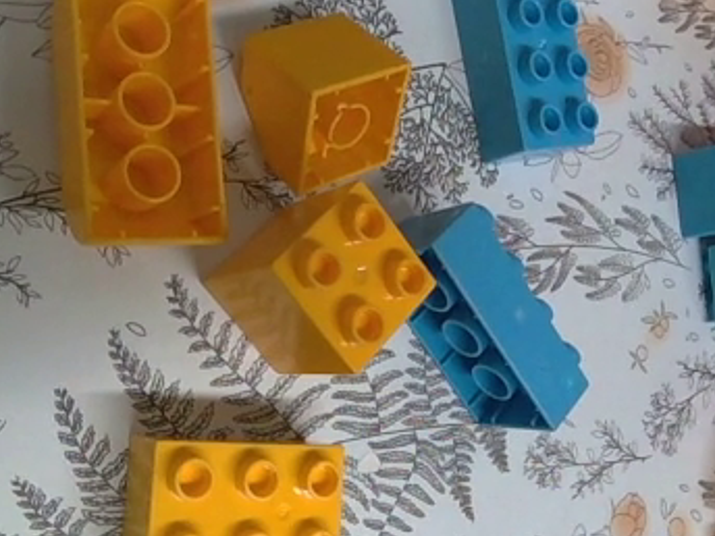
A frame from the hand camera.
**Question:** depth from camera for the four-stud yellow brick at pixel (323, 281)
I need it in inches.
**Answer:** That's 6.8 in.

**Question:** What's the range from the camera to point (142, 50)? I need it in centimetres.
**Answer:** Close to 18.3 cm.

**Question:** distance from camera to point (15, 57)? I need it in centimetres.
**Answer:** Looks like 18.3 cm.

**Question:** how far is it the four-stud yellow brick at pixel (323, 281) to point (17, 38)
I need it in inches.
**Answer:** My estimate is 3.5 in.

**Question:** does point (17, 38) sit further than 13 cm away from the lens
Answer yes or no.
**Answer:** Yes

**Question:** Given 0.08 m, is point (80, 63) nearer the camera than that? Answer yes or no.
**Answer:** No

